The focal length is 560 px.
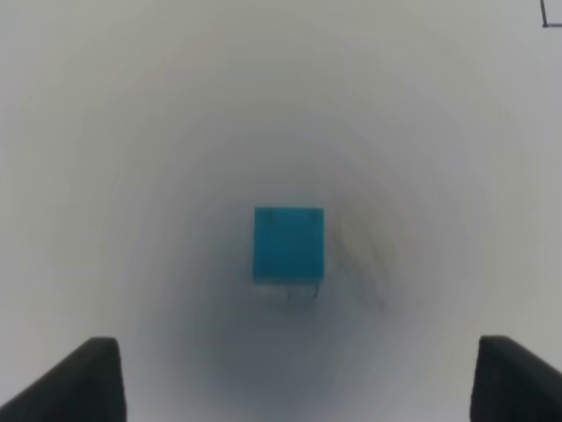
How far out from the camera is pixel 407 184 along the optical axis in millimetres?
366

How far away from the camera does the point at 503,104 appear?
380 mm

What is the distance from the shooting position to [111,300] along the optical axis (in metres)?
0.348

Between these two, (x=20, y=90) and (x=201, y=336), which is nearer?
(x=201, y=336)

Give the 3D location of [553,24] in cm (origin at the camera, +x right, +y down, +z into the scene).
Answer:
(18.9, -12.9, 39.5)

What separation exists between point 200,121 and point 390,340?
187 millimetres

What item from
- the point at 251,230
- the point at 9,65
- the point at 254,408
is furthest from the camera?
the point at 9,65

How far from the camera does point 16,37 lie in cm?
39.4

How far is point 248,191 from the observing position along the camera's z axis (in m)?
0.366

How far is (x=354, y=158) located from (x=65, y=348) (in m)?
0.214

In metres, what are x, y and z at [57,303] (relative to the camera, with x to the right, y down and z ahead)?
(-0.137, 0.056, 0.348)

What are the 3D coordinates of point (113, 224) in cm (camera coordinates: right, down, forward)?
(-10.6, 0.9, 36.0)

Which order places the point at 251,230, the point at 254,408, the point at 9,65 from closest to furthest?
1. the point at 254,408
2. the point at 251,230
3. the point at 9,65

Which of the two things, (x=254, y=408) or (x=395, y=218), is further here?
(x=395, y=218)

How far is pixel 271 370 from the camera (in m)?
0.339

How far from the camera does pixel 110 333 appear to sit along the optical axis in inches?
13.53

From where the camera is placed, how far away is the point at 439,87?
0.383 metres

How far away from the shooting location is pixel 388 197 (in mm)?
364

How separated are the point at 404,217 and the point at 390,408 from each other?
0.116 meters

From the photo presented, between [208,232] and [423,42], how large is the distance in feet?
0.646

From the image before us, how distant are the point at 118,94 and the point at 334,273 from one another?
0.616 feet

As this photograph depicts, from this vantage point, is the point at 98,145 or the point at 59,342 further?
the point at 98,145

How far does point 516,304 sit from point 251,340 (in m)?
0.163
